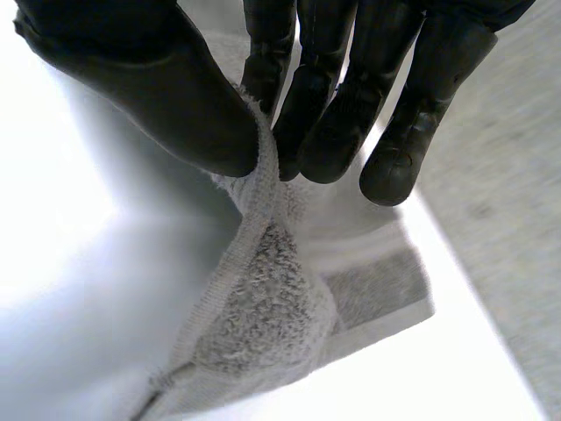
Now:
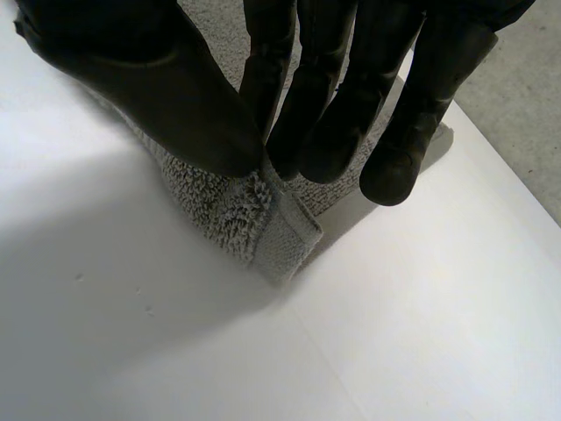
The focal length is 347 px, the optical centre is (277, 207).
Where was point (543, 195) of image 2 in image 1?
[526, 365]
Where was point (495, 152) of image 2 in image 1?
[481, 309]
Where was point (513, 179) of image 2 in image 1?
[494, 343]
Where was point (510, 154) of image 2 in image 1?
[496, 314]
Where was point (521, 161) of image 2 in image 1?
[507, 324]
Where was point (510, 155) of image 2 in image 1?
[496, 315]
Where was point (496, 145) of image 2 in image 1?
[484, 300]
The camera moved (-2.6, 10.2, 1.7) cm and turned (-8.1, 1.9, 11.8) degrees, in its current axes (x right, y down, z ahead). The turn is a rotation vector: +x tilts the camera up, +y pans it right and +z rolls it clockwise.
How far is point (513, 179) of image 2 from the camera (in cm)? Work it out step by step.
In image 1: (494, 343)
Lens distortion: small
Corrected for the turn = (494, 343) rotated by (8.1, -1.9, -11.8) degrees = (488, 245)
Disparity in y = 245 - 179 = 66 px
Pixels from centre = 245 - 207 = 38 px
Depth = (focal length * move down - pixels from centre * move ahead) / disparity = (347 * 10.2 - 38 * 1.7) / 66 = (3539.4 - 64.6) / 66 = 3474.8 / 66 = 52.6 cm
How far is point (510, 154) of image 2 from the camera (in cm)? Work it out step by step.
In image 1: (496, 314)
Lens distortion: small
Corrected for the turn = (496, 314) rotated by (8.1, -1.9, -11.8) degrees = (487, 218)
Disparity in y = 218 - 154 = 64 px
Pixels from centre = 218 - 207 = 11 px
Depth = (focal length * move down - pixels from centre * move ahead) / disparity = (347 * 10.2 - 11 * 1.7) / 64 = (3539.4 - 18.7) / 64 = 3520.7 / 64 = 55.0 cm
